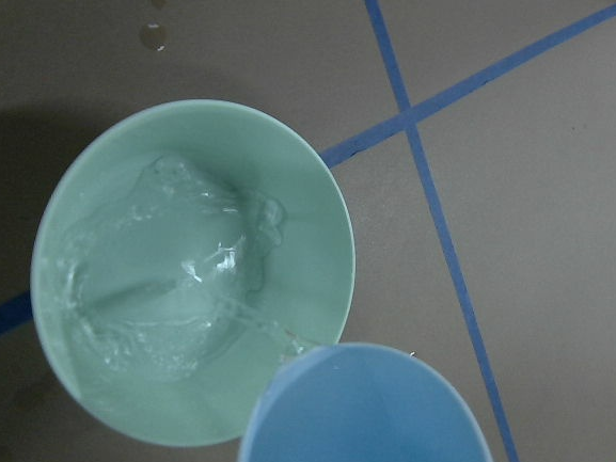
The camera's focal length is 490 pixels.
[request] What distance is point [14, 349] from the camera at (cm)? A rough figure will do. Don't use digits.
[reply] Eighteen centimetres.
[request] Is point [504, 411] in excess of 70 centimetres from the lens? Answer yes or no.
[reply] No.
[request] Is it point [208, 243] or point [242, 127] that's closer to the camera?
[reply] Point [242, 127].
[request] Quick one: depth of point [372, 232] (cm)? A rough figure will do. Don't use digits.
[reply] Twenty-eight centimetres.
